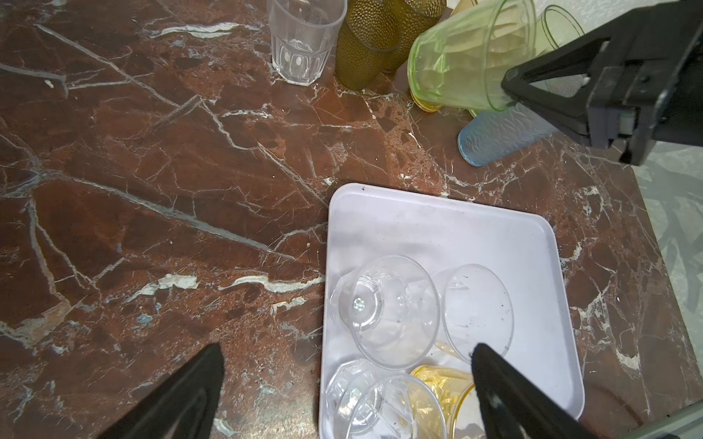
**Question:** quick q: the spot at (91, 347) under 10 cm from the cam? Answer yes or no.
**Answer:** no

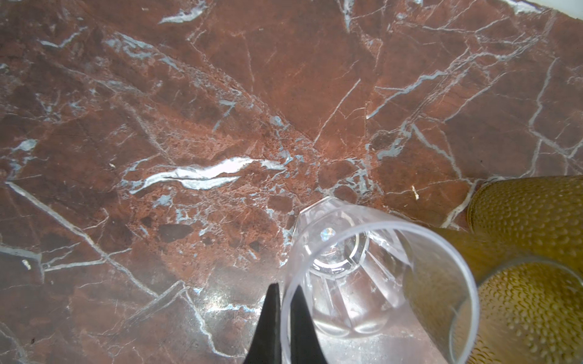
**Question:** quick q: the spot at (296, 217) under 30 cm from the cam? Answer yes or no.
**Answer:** yes

